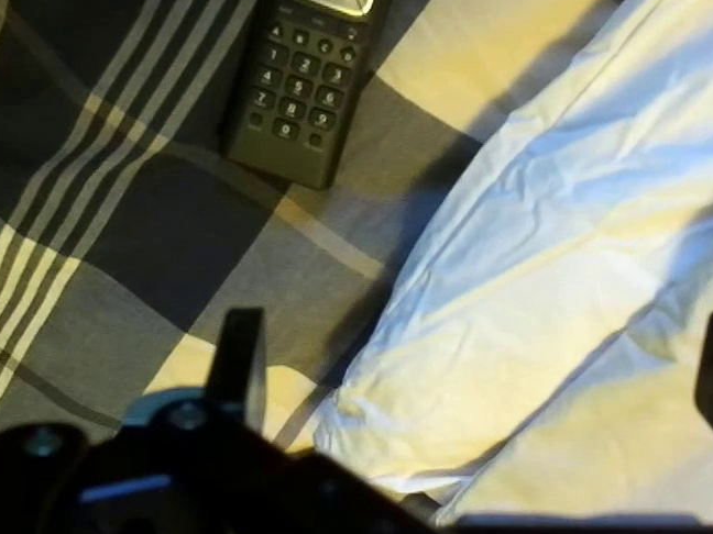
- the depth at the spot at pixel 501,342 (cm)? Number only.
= 32
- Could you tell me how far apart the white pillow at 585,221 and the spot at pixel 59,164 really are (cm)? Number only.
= 23
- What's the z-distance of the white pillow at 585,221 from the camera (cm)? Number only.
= 30
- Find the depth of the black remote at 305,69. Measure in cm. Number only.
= 32
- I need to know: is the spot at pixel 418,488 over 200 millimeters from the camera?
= Yes
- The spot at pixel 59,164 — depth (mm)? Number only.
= 357
